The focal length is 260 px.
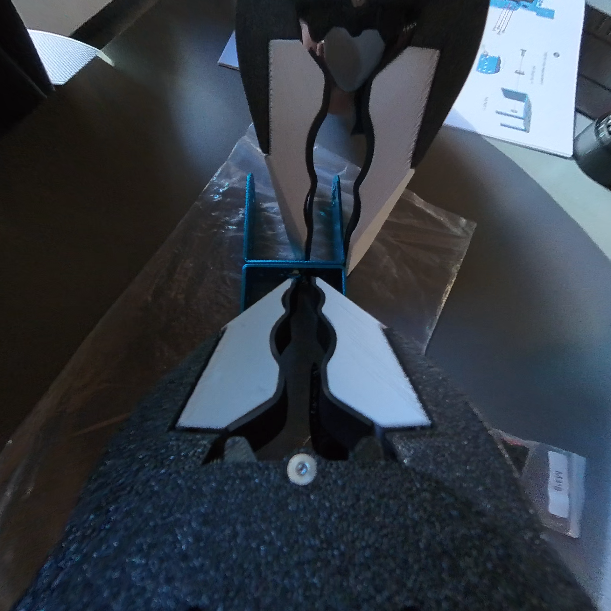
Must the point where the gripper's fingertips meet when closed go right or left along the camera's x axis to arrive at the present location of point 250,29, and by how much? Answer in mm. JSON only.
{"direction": "left", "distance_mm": 21}

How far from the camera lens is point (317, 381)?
0.490 feet

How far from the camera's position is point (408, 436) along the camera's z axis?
0.061 meters

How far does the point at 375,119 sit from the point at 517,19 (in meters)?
0.263

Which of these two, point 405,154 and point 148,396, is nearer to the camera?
point 148,396

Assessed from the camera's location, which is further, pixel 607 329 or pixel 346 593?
pixel 607 329

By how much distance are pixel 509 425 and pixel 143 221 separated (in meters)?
0.257

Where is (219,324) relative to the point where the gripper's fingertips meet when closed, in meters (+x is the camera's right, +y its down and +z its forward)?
(-0.051, 0.027, 0.002)

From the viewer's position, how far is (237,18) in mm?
101

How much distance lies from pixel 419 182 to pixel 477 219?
0.159 feet

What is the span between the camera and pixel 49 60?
340 millimetres

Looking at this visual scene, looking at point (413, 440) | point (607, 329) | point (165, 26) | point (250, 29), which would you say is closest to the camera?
point (413, 440)

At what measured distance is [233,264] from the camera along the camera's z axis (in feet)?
0.540

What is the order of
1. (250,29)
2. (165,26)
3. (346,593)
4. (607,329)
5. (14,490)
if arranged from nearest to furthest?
(346,593) < (250,29) < (14,490) < (607,329) < (165,26)

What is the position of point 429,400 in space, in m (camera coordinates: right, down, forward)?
(0.033, 0.026, 0.069)

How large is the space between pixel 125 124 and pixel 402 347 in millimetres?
240

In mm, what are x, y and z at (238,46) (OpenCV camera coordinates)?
(-28, -106, 105)

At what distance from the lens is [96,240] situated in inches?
6.43

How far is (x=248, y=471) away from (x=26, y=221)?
0.219 metres

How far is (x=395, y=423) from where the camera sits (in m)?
0.064

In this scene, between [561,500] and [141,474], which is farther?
[561,500]

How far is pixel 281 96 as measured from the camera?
11.2 centimetres

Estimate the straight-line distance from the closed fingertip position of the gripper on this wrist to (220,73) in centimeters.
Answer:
18.7

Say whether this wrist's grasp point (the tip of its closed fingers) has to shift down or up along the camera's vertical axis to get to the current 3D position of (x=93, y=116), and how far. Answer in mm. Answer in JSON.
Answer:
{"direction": "up", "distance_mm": 122}

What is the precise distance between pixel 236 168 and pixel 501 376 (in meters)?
0.221

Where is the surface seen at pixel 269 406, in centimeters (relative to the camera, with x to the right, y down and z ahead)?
(-1.0, 2.7, 6.8)

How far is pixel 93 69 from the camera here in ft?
0.646
